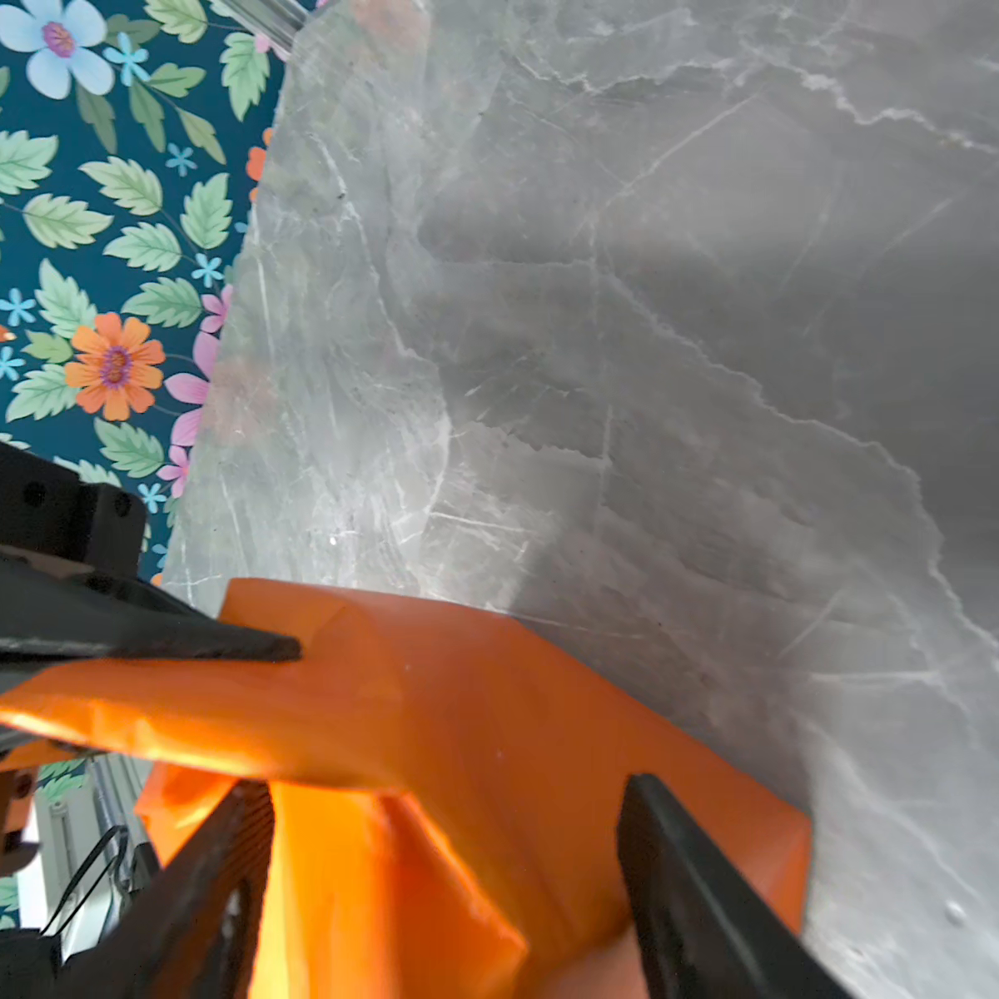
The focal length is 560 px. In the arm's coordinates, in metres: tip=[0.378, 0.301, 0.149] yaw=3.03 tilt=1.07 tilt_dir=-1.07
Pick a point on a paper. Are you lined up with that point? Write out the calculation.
Paper: pixel (428, 847)
Where the gripper would land if lowered vertically: (435, 801)
Gap right in the image: about 0.009 m
Gap up in the image: about -0.004 m
Image right, in the arm's axes = (cos(yaw), sin(yaw)) = (cos(3.03), sin(3.03)) = (-0.994, 0.111)
Image up, in the arm's axes = (-sin(yaw), cos(yaw)) = (-0.111, -0.994)
Move = gap right * image right + gap up * image up = 0.009 * (-0.994, 0.111) + (-0.004) * (-0.111, -0.994) = (-0.009, 0.005) m
Goal = tip + move = (0.378, 0.301) + (-0.009, 0.005) = (0.369, 0.306) m
Length of the move = sqrt((-0.009)^2 + 0.005^2) = 0.010 m
Lined up (within 0.02 m)? 0.010 < 0.02, so yes
